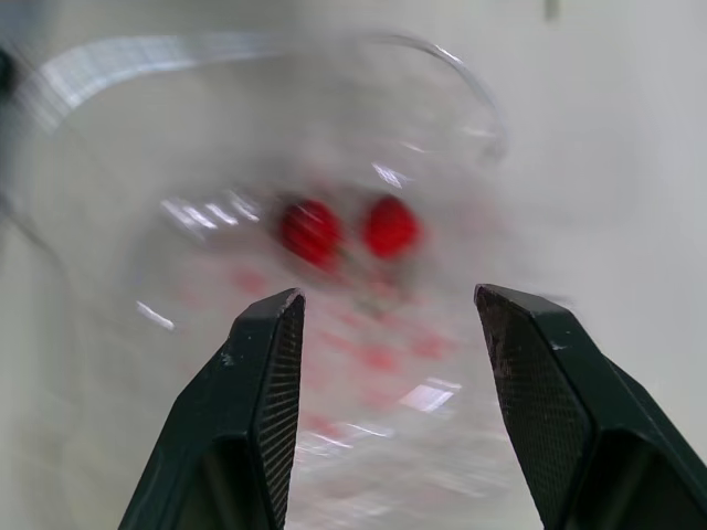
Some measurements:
Less than 9cm between the lens and pixel [308, 170]?
No
Of pixel [270, 508] and pixel [410, 246], which one is farther from the camera?
Pixel [410, 246]
Are the camera and pixel [272, 410] separated by more than 9cm?
No
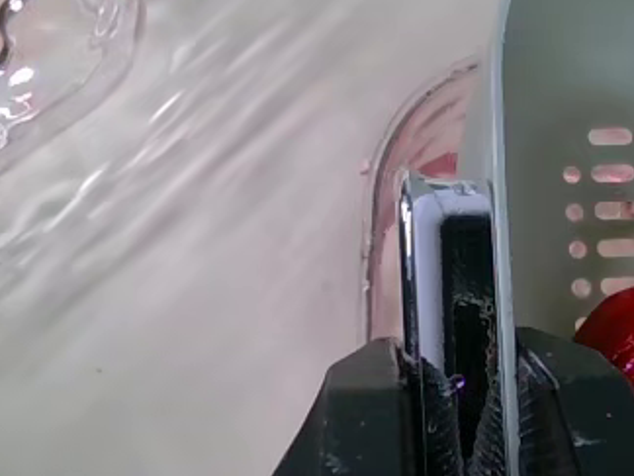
Less than 50cm between the lens and pixel [6, 469]?
Yes
Of pixel [578, 173] and pixel [194, 375], which one is farther from the camera?
Pixel [194, 375]
Are the camera and pixel [462, 247] separated by more than 3cm?
Yes
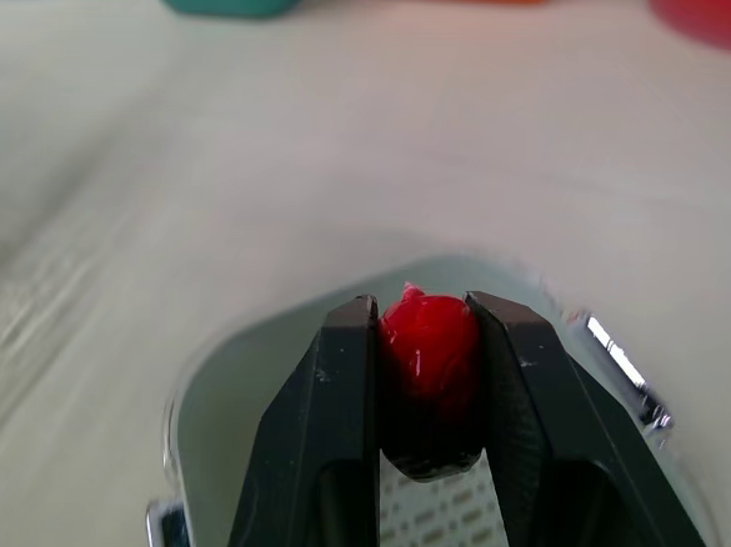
Less than 20cm between the lens and pixel [371, 309]?
Yes
Of pixel [474, 532] and pixel [459, 337], which one is farther from the camera?
Pixel [474, 532]
Are the camera and pixel [6, 264] separated by more than 10cm?
Yes
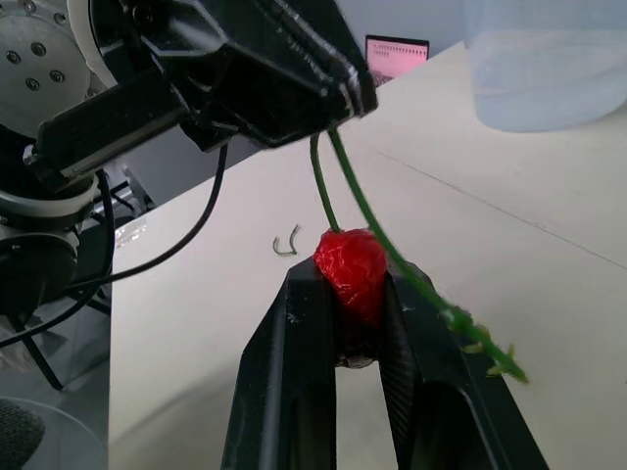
Less than 18cm between the lens and pixel [283, 243]?
No
Of pixel [552, 88] and pixel [175, 378], which one is farther from the camera?
Pixel [552, 88]
Are the camera and pixel [518, 225] separated by more than 61cm?
No
